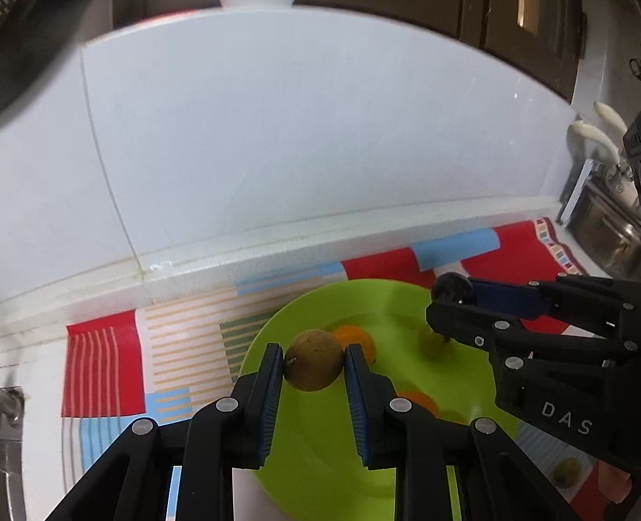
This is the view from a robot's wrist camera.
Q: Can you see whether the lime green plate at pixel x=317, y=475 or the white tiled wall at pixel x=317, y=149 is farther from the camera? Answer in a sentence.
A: Of the lime green plate at pixel x=317, y=475 and the white tiled wall at pixel x=317, y=149, the more distant from the viewpoint is the white tiled wall.
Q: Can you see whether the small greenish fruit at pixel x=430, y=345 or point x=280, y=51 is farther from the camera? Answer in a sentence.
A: Of the small greenish fruit at pixel x=430, y=345 and point x=280, y=51, the more distant from the viewpoint is the small greenish fruit at pixel x=430, y=345.
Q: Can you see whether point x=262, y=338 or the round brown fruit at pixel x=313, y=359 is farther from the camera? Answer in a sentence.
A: Of point x=262, y=338 and the round brown fruit at pixel x=313, y=359, the more distant from the viewpoint is point x=262, y=338.
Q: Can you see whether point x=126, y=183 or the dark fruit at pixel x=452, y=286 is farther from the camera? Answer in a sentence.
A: Of point x=126, y=183 and the dark fruit at pixel x=452, y=286, the more distant from the viewpoint is point x=126, y=183.
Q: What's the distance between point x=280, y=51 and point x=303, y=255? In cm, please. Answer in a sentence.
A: The real-world distance between point x=280, y=51 and point x=303, y=255 is approximately 17.8 cm.
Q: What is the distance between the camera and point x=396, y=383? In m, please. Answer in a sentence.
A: The distance between the lens and point x=396, y=383 is 0.199 m.
